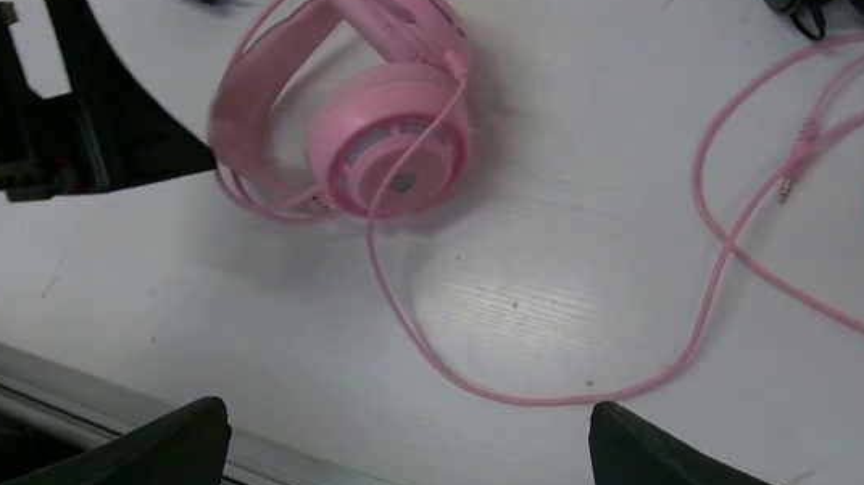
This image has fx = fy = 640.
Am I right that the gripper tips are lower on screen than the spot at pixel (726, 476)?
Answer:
no
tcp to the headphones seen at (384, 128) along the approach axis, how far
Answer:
about 23.5 cm
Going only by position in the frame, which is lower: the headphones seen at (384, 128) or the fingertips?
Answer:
the fingertips
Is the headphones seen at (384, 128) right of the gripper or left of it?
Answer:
left
